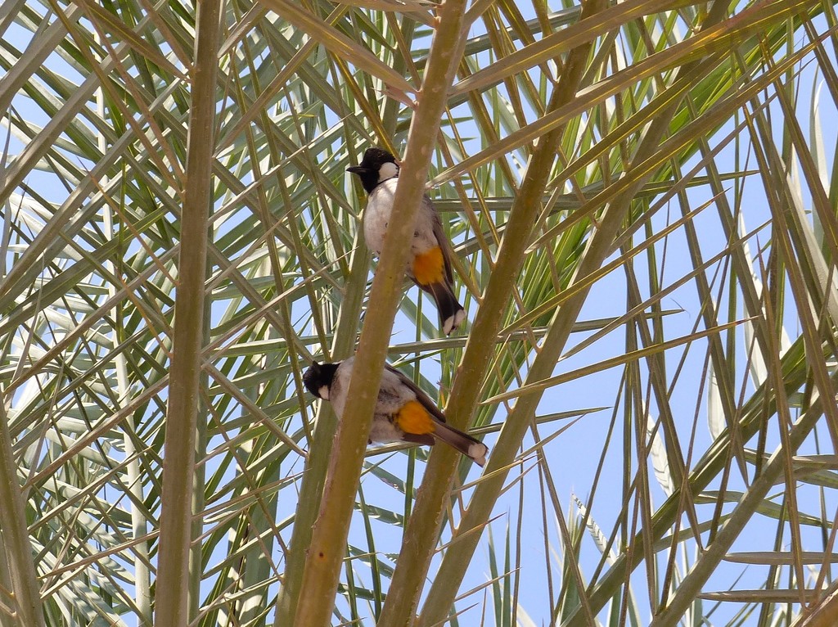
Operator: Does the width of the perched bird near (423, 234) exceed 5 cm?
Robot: yes
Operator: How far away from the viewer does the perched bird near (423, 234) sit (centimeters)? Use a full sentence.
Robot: From where the picture was taken, the perched bird near (423, 234) is about 128.7 cm away.
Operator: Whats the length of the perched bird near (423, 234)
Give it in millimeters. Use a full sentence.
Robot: The longest side of the perched bird near (423, 234) is approximately 175 mm.
